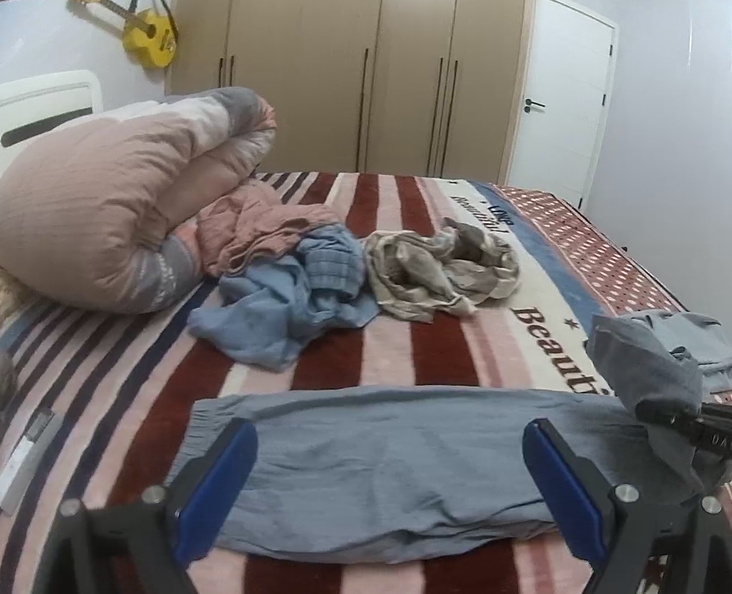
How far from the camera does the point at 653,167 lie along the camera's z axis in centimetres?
163.7

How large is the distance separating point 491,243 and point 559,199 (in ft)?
2.896

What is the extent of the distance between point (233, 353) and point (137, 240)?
255 mm

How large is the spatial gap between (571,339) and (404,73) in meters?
1.782

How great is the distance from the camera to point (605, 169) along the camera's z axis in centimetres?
220.4

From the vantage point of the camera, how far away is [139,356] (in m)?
0.388

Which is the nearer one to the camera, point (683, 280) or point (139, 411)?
point (139, 411)

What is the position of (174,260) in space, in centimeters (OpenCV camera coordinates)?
(-30.2, -6.2, 48.2)

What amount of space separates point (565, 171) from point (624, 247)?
82.8cm

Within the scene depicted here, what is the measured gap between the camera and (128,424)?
291 mm

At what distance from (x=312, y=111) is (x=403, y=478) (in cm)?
195.6

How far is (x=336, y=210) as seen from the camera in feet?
2.851

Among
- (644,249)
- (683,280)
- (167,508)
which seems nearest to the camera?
(167,508)

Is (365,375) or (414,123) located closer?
(365,375)

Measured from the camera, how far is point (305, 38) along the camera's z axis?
4.923ft

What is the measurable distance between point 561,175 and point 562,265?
2345 millimetres

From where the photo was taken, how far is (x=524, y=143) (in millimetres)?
2321

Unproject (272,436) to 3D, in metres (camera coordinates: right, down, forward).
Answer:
(-0.083, 0.121, 0.277)

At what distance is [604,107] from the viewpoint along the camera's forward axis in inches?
80.28

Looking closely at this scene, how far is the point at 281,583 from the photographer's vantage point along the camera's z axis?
18.1 centimetres

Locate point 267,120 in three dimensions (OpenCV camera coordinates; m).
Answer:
(-0.252, -0.446, 0.758)

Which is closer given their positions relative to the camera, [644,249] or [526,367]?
[526,367]

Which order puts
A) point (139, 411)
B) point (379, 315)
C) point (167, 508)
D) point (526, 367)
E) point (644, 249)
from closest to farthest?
point (167, 508)
point (139, 411)
point (526, 367)
point (379, 315)
point (644, 249)
